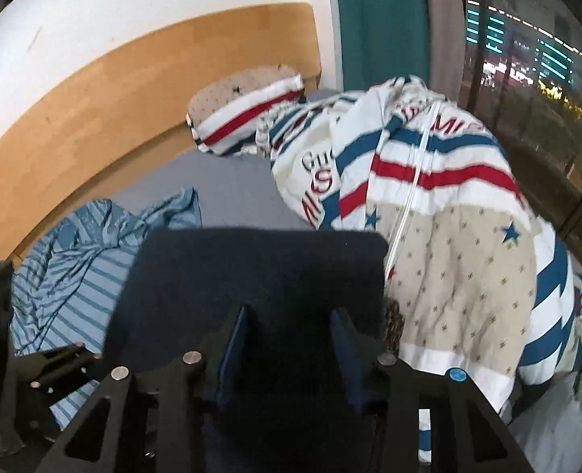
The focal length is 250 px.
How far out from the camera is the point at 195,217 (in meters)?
0.59

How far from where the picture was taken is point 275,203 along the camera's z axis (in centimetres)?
58.9

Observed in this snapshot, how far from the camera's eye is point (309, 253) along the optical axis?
146 millimetres

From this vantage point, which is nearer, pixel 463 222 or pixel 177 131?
pixel 463 222

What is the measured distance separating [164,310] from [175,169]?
0.71 meters

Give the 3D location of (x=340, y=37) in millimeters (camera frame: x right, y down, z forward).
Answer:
(192, -762, 708)

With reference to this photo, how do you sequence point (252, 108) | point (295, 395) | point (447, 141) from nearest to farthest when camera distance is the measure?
point (295, 395) < point (447, 141) < point (252, 108)

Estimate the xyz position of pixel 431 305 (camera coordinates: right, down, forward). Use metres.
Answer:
(0.179, 0.087, 0.271)

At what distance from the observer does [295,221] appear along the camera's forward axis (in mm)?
544

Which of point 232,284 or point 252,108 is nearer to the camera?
point 232,284

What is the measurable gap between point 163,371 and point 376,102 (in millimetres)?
535

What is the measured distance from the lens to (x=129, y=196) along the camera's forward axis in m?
0.66

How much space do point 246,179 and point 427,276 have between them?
0.52 meters

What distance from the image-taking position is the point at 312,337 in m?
0.11

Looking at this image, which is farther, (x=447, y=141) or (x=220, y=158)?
(x=220, y=158)

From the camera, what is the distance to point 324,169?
477 millimetres

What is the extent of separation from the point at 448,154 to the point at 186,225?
0.58 m

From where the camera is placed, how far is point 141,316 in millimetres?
124

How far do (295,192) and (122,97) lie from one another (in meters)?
0.61

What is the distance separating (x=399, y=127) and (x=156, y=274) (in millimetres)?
446

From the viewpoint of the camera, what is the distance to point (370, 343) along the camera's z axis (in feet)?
0.27

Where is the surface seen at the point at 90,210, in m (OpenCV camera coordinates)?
(-0.660, -0.093, 0.618)

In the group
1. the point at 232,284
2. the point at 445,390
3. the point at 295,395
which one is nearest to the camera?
the point at 445,390
